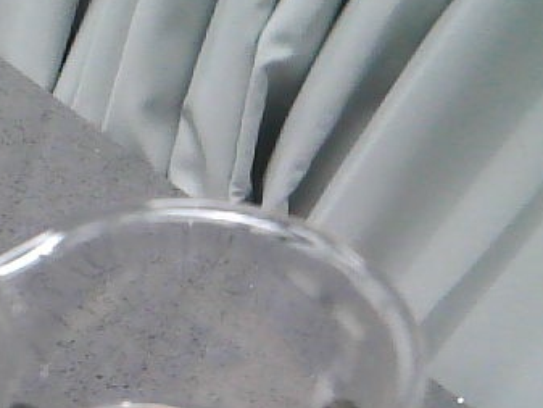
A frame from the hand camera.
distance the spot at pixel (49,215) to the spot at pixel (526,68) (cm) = 30.8
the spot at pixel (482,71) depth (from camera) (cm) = 49.6
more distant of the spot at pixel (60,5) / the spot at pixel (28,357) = spot at pixel (60,5)
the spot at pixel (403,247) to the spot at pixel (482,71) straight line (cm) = 13.4
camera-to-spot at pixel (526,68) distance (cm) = 49.8
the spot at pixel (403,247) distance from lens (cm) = 56.6
